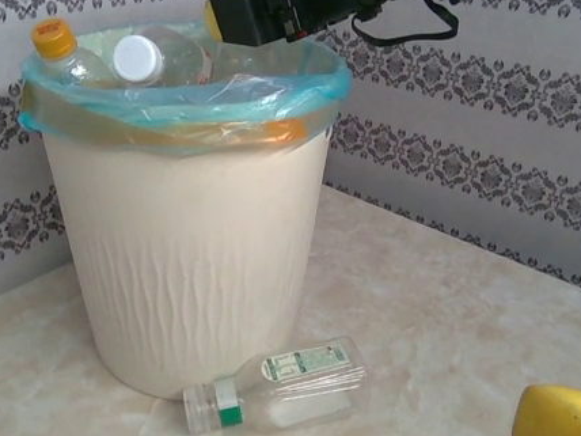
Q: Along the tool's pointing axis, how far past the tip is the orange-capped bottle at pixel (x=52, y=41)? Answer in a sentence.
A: Moving straight along its axis, the tool tip reaches the level of the orange-capped bottle at pixel (x=52, y=41) after 13.6 in.
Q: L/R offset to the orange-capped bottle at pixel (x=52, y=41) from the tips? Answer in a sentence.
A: The side-to-side move that centers the gripper on the orange-capped bottle at pixel (x=52, y=41) is 5.8 in left.
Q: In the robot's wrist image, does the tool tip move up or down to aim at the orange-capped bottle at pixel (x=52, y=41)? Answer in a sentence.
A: As shown by the wrist cam, the gripper reaches the orange-capped bottle at pixel (x=52, y=41) in aim by moving up.
